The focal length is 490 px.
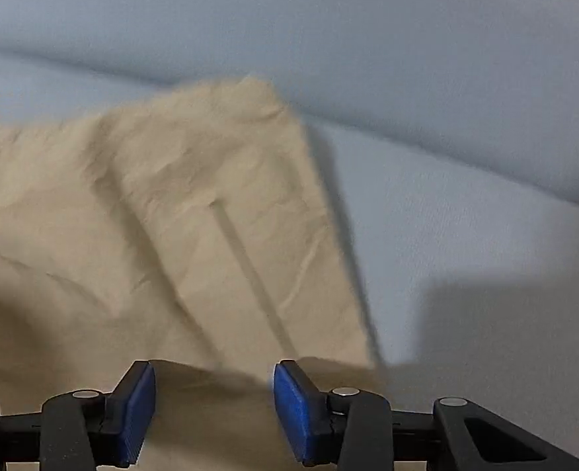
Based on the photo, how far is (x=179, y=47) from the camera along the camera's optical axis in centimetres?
29.6

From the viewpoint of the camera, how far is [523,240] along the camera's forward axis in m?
0.21

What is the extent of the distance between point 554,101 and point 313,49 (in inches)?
5.94

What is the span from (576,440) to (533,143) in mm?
189

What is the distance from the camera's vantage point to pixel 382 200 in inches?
8.32

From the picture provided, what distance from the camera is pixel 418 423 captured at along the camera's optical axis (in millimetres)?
86

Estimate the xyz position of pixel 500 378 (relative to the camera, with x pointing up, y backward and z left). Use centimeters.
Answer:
(-4.9, -15.7, -7.6)

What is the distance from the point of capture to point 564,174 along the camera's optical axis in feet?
0.90

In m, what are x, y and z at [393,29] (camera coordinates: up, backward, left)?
(0.121, -0.268, -0.064)

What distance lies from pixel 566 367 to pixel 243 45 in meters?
0.25

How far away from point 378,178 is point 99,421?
169mm

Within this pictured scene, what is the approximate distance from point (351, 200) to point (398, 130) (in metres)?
0.10

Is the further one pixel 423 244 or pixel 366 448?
pixel 423 244

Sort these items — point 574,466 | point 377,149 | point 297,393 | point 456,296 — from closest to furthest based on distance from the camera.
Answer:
point 574,466 → point 297,393 → point 456,296 → point 377,149

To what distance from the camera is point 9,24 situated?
313mm

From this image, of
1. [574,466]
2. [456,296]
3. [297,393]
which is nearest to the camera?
[574,466]

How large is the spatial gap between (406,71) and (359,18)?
41mm

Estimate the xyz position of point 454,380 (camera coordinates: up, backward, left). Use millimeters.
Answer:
(-48, -155, -57)

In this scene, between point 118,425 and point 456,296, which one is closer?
point 118,425

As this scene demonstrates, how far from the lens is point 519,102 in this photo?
0.27 m

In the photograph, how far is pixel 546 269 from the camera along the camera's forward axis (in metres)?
0.20

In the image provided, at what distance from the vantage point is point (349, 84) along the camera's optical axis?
0.933 ft

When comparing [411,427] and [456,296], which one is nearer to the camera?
[411,427]
